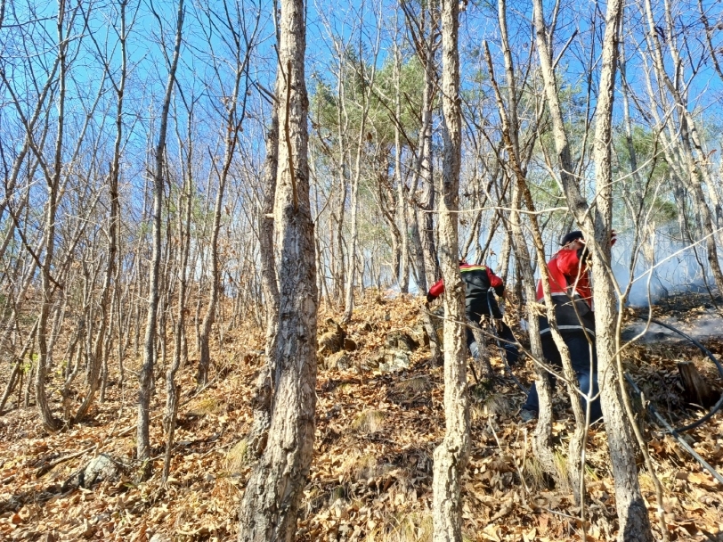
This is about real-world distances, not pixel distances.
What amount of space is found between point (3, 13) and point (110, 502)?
17.3 feet

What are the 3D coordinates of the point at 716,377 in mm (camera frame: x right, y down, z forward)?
(3713, 1114, 3982)

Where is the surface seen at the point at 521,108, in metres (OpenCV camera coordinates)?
(2.94, -2.99, 6.99)

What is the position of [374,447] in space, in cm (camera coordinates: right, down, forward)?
(13, 180, 389)

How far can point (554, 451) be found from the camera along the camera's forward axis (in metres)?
3.04

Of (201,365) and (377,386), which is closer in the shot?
(377,386)

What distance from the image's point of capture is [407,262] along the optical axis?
7.73m

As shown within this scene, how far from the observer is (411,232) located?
7.33 metres

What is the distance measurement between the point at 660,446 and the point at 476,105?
4.76m

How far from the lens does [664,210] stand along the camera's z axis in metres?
14.1

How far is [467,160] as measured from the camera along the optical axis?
33.1 ft

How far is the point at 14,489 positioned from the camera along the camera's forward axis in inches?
183

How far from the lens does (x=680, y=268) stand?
9.93 m

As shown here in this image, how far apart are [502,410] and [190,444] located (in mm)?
3957

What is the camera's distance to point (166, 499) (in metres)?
4.04

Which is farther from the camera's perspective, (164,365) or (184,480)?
(164,365)

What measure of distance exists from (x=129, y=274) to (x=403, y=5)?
42.5ft

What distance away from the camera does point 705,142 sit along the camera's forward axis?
38.1ft

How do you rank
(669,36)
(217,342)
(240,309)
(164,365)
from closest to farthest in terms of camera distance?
(669,36), (164,365), (217,342), (240,309)

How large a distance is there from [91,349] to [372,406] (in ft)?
19.4

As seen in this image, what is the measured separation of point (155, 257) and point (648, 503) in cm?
523

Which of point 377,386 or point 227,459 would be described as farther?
point 377,386

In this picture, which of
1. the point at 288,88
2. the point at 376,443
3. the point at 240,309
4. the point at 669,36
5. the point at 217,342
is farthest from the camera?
the point at 240,309
